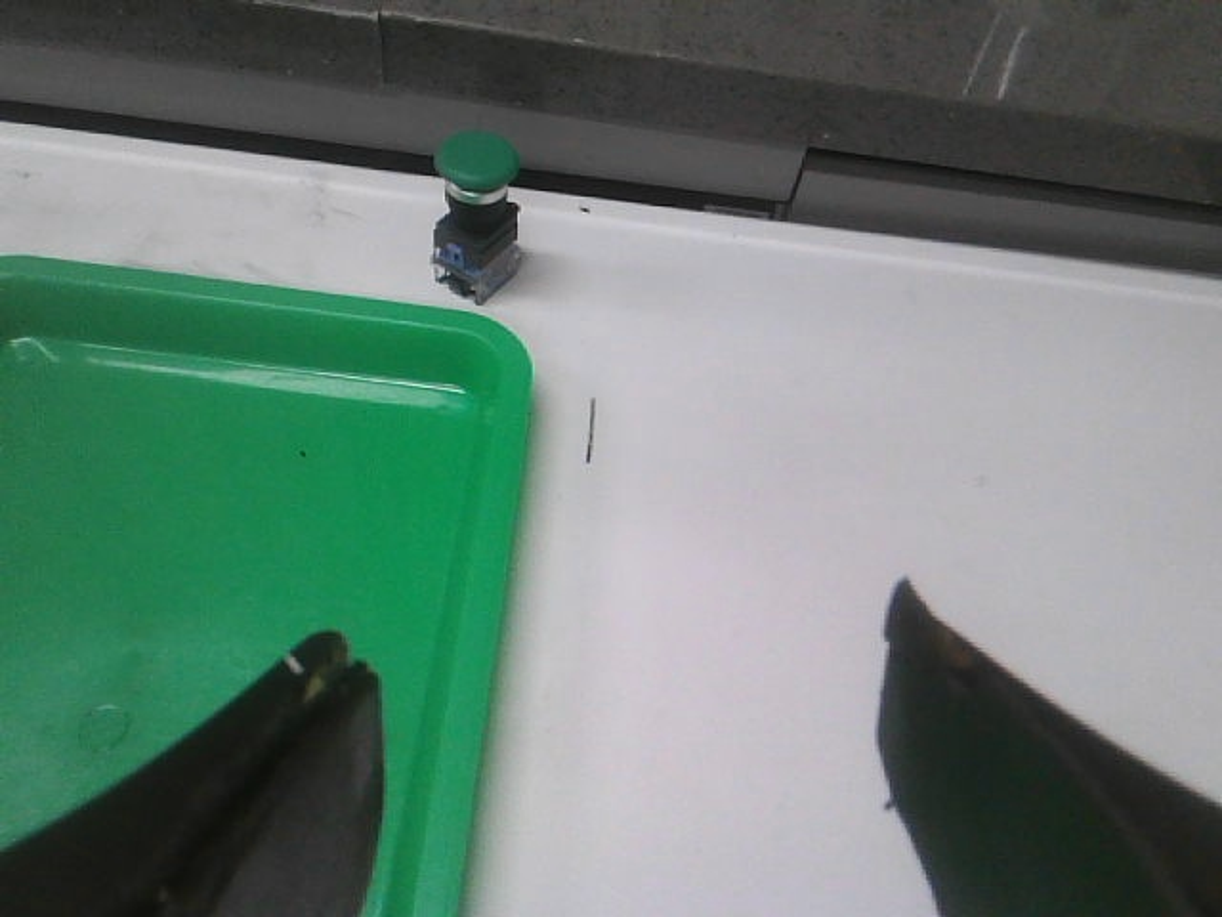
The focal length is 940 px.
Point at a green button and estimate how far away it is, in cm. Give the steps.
Location: (478, 161)
Opposite edges: (447, 140), (509, 181)
Size in the image = sqrt((509 - 447)^2 + (181 - 140)^2) = 74 px
Physical size: about 3.6 cm
Depth = focal length * physical size / size in the image = 940 * 3.6 / 74 = 45.7 cm
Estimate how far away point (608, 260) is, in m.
0.508
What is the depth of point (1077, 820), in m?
0.071
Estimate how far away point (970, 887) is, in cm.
9.1
